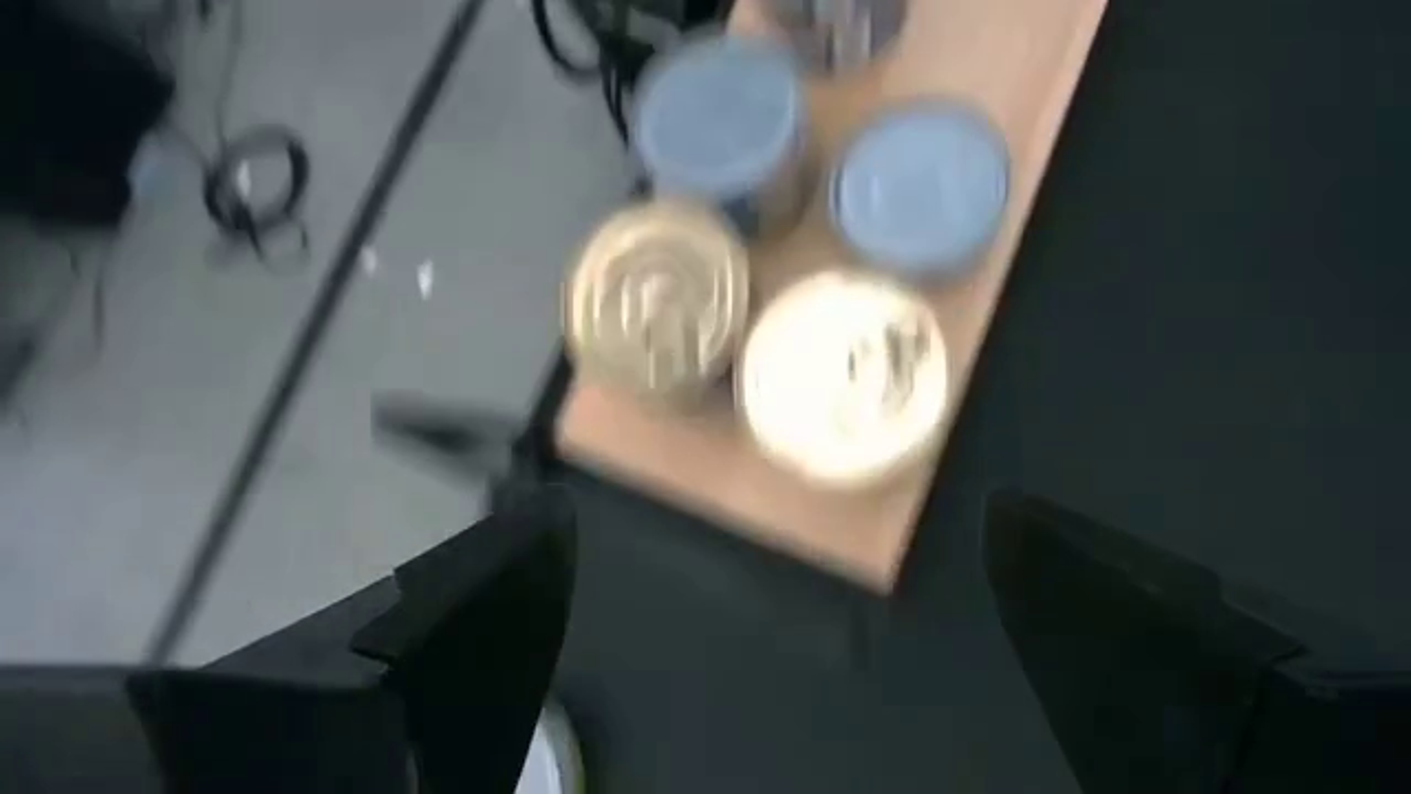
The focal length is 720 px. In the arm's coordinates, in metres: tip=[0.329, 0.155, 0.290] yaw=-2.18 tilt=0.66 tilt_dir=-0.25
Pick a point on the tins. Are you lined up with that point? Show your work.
Tins: pixel (849, 376)
Going straight down, the gripper lands at: (870, 573)
Error right in the picture ≈ 0.001 m
Error up in the picture ≈ 0.074 m
Picture right, in the arm's axes = (cos(yaw), sin(yaw)) = (cos(-2.18), sin(-2.18)) = (-0.572, -0.820)
Picture up, in the arm's axes = (-sin(yaw), cos(yaw)) = (0.820, -0.572)
Move = error right * picture right + error up * picture up = 0.001 * (-0.572, -0.820) + 0.074 * (0.820, -0.572) = (0.060, -0.043) m
Goal = tip + move = (0.329, 0.155) + (0.060, -0.043) = (0.389, 0.112) m
Distance to move = sqrt(0.060^2 + (-0.043)^2) = 0.074 m
Lined up (within 0.02 m)? 0.074 >= 0.02, so no
